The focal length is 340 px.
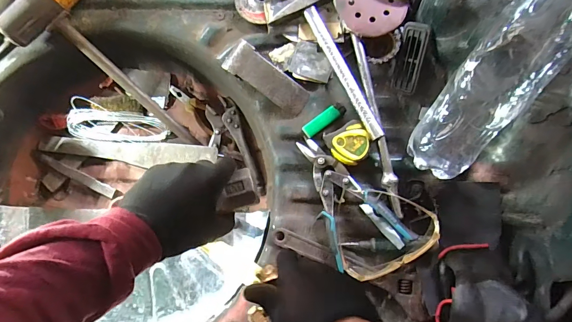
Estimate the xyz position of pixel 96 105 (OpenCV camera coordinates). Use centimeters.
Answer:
(-41.6, -12.2, 75.2)

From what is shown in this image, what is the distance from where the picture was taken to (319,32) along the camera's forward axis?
593 mm

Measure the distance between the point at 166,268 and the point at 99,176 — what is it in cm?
25.0

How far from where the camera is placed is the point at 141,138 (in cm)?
75.6

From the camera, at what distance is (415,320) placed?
552mm

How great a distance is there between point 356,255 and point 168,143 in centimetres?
44.9

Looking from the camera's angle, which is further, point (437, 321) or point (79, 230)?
point (437, 321)

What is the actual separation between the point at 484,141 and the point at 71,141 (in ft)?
2.66

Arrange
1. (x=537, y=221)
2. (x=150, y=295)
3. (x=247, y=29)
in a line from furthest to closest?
1. (x=150, y=295)
2. (x=247, y=29)
3. (x=537, y=221)

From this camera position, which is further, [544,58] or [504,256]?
[504,256]

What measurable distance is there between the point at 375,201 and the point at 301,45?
0.981ft

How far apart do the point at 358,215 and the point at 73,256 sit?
42.7 cm

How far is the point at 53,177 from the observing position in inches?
30.03

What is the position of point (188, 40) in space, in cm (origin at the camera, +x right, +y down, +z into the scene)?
(-18.2, -22.6, 64.1)

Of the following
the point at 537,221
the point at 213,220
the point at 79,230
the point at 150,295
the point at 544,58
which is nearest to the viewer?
the point at 79,230

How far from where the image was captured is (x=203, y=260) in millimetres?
715

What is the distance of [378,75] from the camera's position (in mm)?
618

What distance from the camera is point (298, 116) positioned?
0.61 metres

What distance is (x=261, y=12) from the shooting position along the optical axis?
622 millimetres

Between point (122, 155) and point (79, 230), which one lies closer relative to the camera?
point (79, 230)

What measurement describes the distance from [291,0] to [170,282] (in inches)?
23.75

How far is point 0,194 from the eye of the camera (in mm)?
742

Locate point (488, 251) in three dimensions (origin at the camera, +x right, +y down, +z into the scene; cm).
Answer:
(31.6, 14.1, 53.5)
